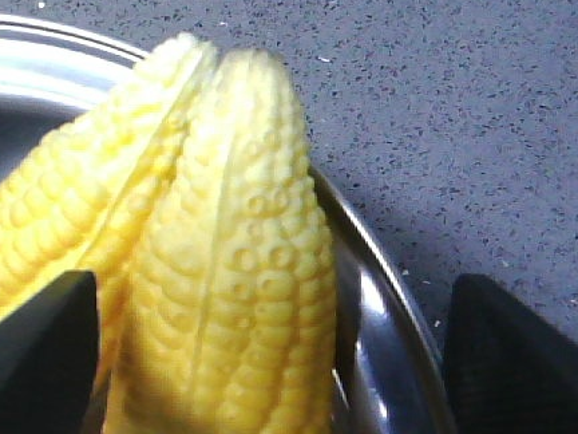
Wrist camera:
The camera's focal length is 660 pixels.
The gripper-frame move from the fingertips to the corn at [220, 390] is 0.4in to the left, 0.4in down and 0.3in back.
